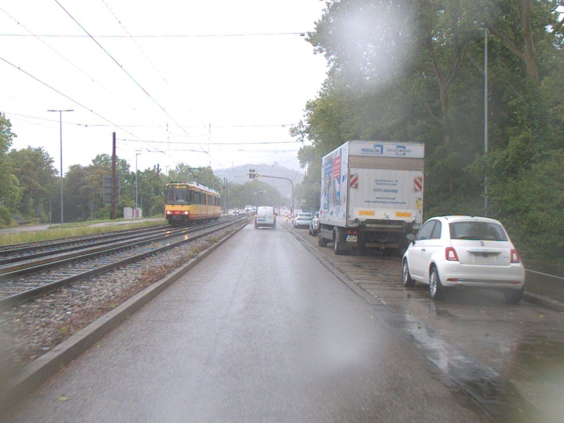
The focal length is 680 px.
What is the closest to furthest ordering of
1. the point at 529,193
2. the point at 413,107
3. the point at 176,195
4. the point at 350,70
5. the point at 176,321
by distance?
the point at 176,321 < the point at 529,193 < the point at 413,107 < the point at 350,70 < the point at 176,195

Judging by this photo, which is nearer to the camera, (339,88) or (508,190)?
(508,190)

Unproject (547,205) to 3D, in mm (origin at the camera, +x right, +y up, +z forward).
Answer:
(7671, 168, 19770)

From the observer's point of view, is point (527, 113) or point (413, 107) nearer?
point (527, 113)

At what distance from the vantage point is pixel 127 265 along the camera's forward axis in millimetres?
17728

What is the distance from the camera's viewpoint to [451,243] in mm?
12395

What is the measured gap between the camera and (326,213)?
27.6 metres

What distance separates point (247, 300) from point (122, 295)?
6.92 ft

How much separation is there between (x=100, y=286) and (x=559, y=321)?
7863mm

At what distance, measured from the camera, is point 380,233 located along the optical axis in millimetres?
22682

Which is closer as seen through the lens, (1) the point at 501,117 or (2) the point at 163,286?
(2) the point at 163,286

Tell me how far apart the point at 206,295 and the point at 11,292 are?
3.46m

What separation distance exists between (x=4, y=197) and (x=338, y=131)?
38.9m

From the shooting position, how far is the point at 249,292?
12.5 m

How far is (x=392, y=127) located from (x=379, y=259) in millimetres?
15032

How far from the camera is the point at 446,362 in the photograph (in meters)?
12.1

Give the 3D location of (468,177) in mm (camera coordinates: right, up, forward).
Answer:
(8725, 1525, 31817)

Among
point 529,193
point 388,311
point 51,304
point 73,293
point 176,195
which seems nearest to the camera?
point 51,304

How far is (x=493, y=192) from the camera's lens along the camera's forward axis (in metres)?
23.7

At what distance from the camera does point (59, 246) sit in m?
26.6

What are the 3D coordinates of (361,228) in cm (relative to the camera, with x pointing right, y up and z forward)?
(263, -53, 2234)

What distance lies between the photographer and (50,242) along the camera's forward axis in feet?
95.8

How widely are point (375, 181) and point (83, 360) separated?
1661 cm
